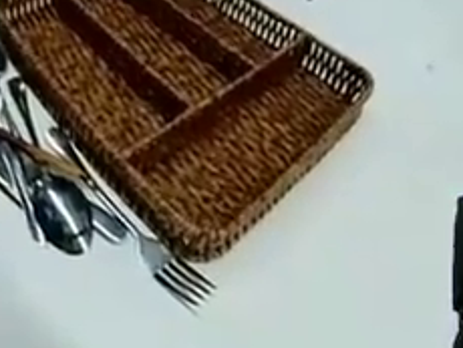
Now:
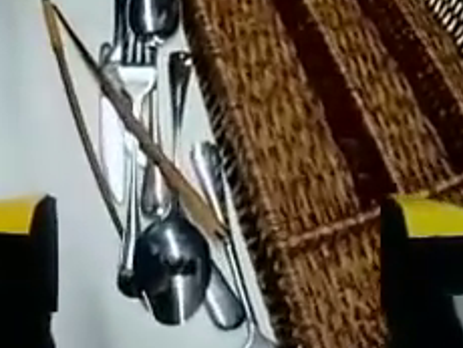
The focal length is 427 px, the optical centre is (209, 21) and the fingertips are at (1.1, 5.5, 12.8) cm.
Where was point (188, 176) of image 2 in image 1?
[48, 151]
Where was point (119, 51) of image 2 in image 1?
out of view
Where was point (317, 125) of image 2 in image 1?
[124, 92]
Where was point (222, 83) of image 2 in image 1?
[51, 87]
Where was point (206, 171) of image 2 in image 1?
[58, 146]
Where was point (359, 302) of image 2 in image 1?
[202, 192]
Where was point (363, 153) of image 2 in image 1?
[161, 97]
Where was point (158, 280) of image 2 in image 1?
[59, 229]
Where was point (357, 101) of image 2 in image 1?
[146, 67]
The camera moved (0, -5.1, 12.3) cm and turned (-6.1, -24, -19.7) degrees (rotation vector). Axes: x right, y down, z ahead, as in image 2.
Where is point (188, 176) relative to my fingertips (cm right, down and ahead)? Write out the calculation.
In image 1: (48, 151)
Lens distortion: noticeable, but triangulation still works here
Without the rotation = (48, 151) rotated by (6.1, 24, 19.7) degrees = (209, 69)
Shift in y = 69 - 176 = -107 px
Pixels from centre = 69 - 21 = 48 px
Depth = (focal length · move down - pixels from centre · move ahead) / shift = (427 · (-5.1) - 48 · 12.3) / (-107) = (-2177.7 - 590.4) / (-107) = -2768.1 / (-107) = 25.9 cm
Right of the camera ≈ -1.4 cm
Down from the camera ≈ 9.9 cm
Offset = (right, down, depth) - fingertips = (-1.4, 9.9, 25.9) - (1.1, 5.5, 12.8) = (-2.5, 4.4, 13.1) cm
Between the fingers? no
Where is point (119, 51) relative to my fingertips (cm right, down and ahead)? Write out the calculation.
In image 1: out of view, so can't triangulate
Depth ≈ 32.5 cm
Right of the camera ≈ -7.0 cm
Down from the camera ≈ 2.3 cm
Offset = (right, down, depth) - fingertips = (-7.0, 2.3, 32.5) - (1.1, 5.5, 12.8) = (-8.1, -3.2, 19.7) cm
Between the fingers? no
